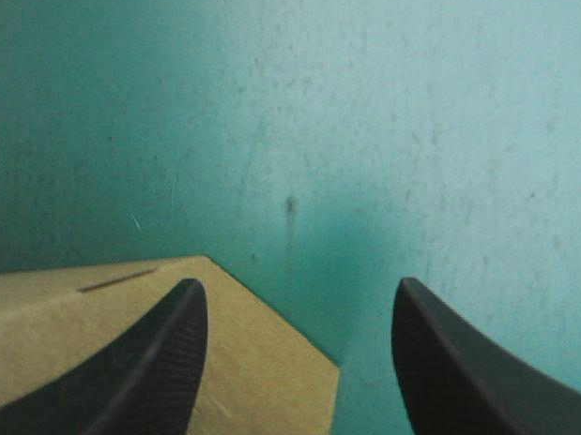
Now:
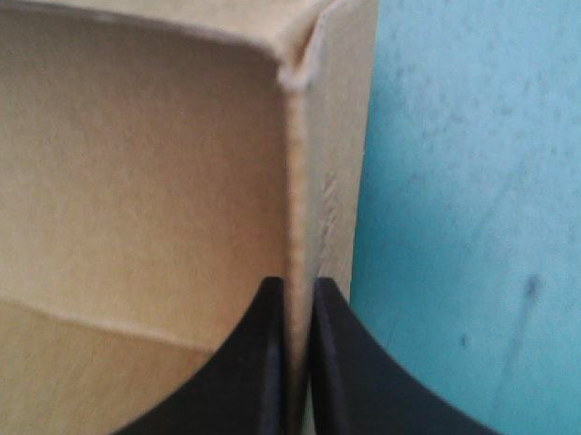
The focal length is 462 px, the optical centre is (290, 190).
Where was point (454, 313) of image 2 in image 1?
[243, 241]
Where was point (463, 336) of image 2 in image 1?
[253, 255]
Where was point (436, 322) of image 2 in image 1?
[233, 251]
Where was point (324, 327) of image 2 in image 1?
on the gripper
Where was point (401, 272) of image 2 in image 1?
[200, 222]
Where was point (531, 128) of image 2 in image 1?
[259, 96]
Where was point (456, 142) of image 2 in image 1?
[214, 117]
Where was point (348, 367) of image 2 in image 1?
on the gripper
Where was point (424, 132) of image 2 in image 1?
[191, 116]
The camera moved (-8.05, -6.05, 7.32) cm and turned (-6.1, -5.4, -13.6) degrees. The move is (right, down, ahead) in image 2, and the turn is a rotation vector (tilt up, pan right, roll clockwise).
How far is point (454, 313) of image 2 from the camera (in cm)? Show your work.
In image 1: (243, 241)
Lens distortion: small
Without the rotation = (243, 241) rotated by (6.1, 5.4, 13.6) degrees = (282, 185)
Disparity in x = 282 - 454 = -172 px
Pixels from centre = 282 - 290 = -8 px
Depth = (focal length * move right - pixels from centre * move ahead) / disparity = (462 * (-8.05) - (-8) * 7.32) / (-172) = (-3719.1 - (-58.56)) / (-172) = -3660.54 / (-172) = 21.3 cm
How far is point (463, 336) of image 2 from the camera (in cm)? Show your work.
In image 1: (253, 255)
Lens distortion: small
Without the rotation = (253, 255) rotated by (6.1, 5.4, 13.6) degrees = (288, 200)
Disparity in x = 288 - 463 = -175 px
Pixels from centre = 288 - 290 = -2 px
Depth = (focal length * move right - pixels from centre * move ahead) / disparity = (462 * (-8.05) - (-2) * 7.32) / (-175) = (-3719.1 - (-14.64)) / (-175) = -3704.46 / (-175) = 21.2 cm
